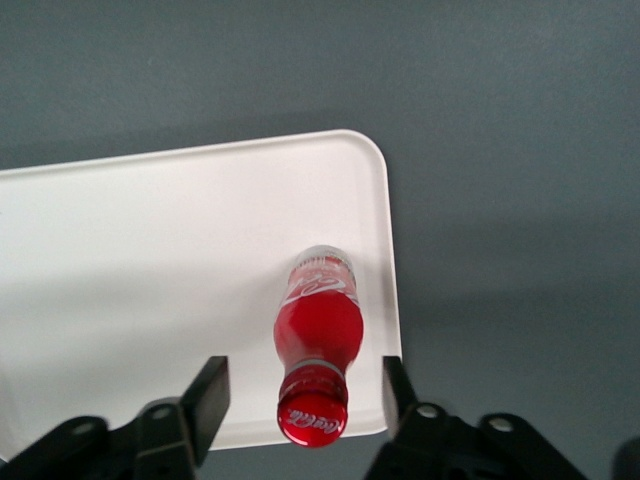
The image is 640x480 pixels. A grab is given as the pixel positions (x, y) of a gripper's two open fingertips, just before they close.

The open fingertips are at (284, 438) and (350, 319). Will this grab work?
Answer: Yes

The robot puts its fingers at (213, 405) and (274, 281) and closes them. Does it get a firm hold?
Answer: No

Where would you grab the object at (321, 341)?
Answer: [[257, 362], [369, 358]]

